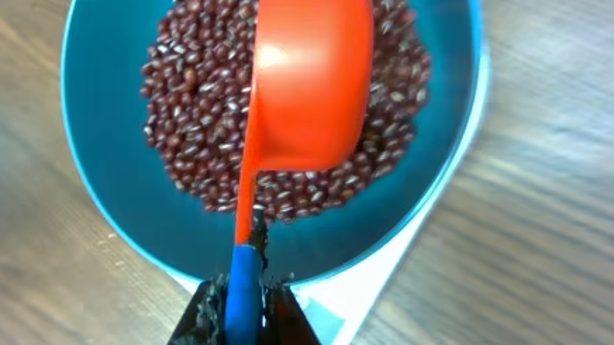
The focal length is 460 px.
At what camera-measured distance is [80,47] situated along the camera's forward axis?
0.625 feet

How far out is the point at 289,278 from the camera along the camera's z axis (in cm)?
16.3

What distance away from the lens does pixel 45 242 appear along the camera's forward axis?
0.33 m

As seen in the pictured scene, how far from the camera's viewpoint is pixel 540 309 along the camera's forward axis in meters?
0.23

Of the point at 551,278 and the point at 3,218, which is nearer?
the point at 551,278

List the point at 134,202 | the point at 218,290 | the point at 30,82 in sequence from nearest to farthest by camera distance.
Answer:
the point at 218,290 < the point at 134,202 < the point at 30,82

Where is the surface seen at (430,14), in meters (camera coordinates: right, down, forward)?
(0.049, -0.064, 0.186)

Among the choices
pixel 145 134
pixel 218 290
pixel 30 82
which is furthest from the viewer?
pixel 30 82

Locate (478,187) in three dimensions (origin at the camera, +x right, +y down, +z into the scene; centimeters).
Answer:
(8.3, 0.7, 23.4)

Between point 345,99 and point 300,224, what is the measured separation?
97 mm

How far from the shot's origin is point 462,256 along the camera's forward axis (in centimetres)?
23.8

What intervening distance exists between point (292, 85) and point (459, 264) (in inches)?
6.36

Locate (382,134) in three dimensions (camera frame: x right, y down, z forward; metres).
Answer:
(0.031, -0.016, 0.196)

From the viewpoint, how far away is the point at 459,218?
0.24 m

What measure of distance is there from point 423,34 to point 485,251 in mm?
111

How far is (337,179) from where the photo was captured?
201 mm

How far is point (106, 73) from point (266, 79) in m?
0.12

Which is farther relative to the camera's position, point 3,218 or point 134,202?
point 3,218

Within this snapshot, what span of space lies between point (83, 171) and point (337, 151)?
0.12 metres

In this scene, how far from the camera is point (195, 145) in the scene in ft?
0.70

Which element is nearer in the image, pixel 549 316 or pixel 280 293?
pixel 280 293

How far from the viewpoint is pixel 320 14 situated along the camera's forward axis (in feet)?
0.38

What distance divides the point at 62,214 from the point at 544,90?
0.32m
